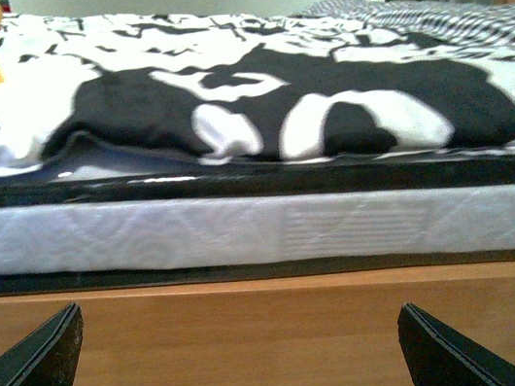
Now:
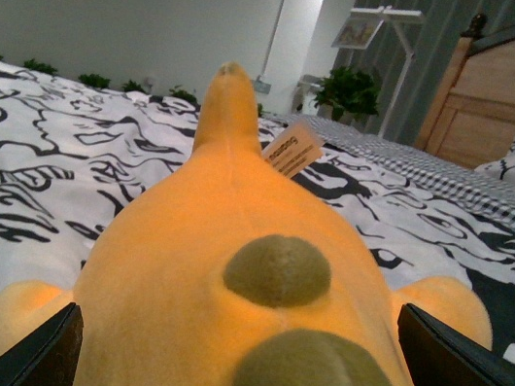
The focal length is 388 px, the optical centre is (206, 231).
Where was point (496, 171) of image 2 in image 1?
out of view
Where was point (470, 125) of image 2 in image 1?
out of view
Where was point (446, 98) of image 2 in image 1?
out of view
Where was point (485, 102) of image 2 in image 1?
out of view
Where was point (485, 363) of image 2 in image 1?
on the gripper
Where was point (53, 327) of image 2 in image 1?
on the gripper
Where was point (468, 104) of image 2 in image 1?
out of view
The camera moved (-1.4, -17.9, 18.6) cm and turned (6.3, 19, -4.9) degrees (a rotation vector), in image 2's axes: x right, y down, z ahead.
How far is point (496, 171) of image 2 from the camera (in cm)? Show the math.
Match in image 1: out of view, so can't triangulate
Depth by eye ≈ 131.5 cm
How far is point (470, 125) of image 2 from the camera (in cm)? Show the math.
Match in image 1: out of view, so can't triangulate
Depth by eye ≈ 170.4 cm
